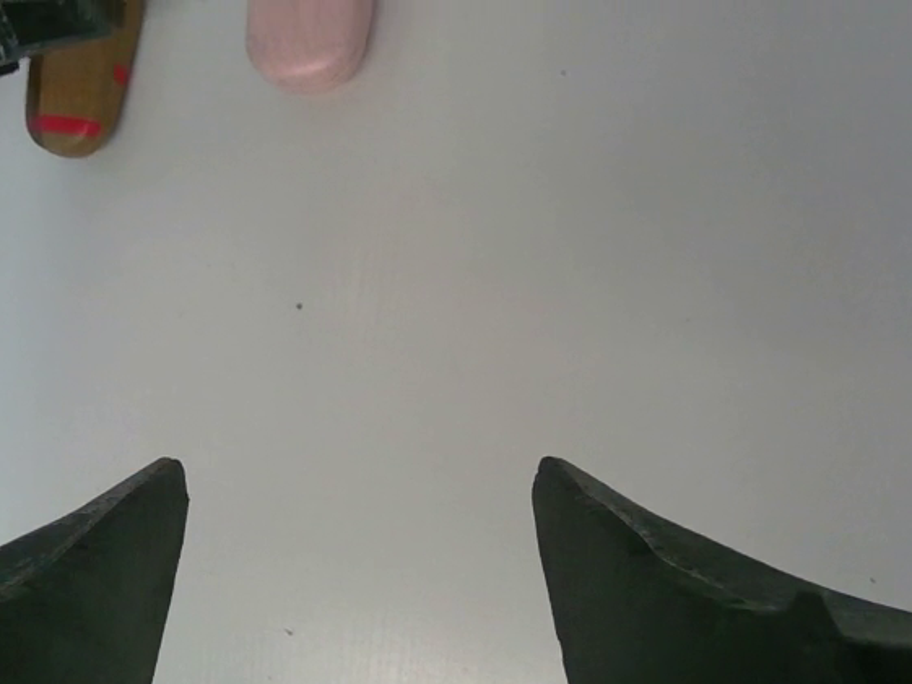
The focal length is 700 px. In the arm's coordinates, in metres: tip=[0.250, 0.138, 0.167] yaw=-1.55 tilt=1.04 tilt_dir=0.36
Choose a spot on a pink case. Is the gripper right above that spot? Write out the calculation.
Pink case: pixel (306, 33)
Where the gripper would land: (552, 451)
Offset right in the image ≈ -0.104 m
Offset up in the image ≈ 0.197 m
Image right, in the arm's axes = (cos(yaw), sin(yaw)) = (cos(-1.55), sin(-1.55)) = (0.021, -1.000)
Image up, in the arm's axes = (-sin(yaw), cos(yaw)) = (1.000, 0.021)
Move = offset right × image right + offset up × image up = -0.104 × (0.021, -1.000) + 0.197 × (1.000, 0.021) = (0.195, 0.108) m
Goal = tip + move = (0.250, 0.138) + (0.195, 0.108) = (0.445, 0.246) m
Distance to move = √(0.195² + 0.108²) = 0.223 m
Lined up (within 0.02 m)? 0.223 ≥ 0.02, so no
